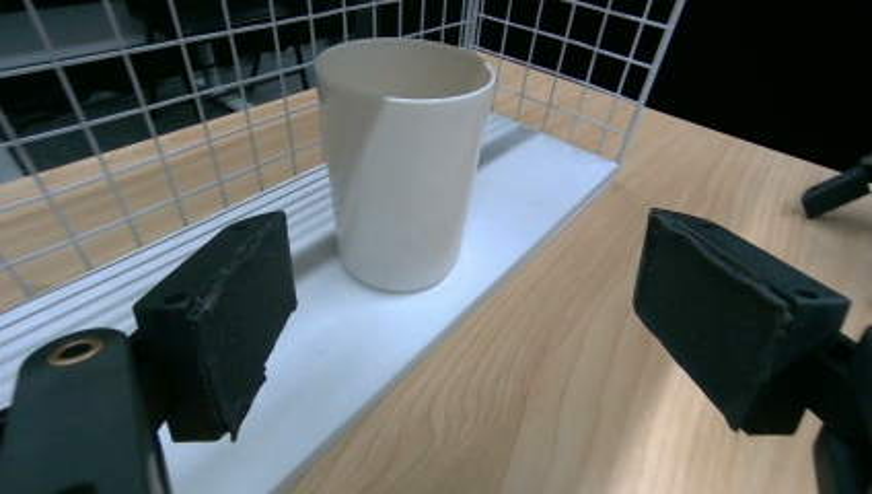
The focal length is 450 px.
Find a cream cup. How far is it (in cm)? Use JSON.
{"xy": [404, 155], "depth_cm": 17.0}
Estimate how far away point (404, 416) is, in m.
0.193
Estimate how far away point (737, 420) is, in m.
0.072
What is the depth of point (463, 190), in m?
0.196
